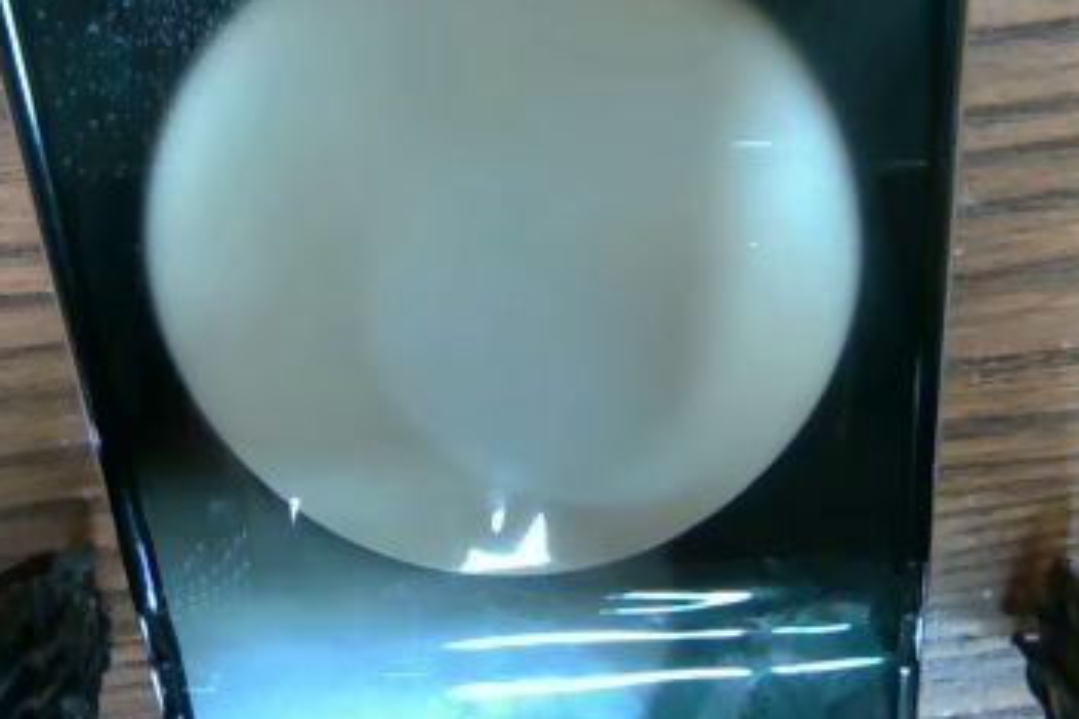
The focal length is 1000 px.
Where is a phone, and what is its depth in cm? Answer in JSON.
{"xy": [484, 702], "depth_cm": 9.6}
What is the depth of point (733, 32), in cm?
7.6
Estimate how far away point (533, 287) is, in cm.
8.1
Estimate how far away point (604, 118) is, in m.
0.077
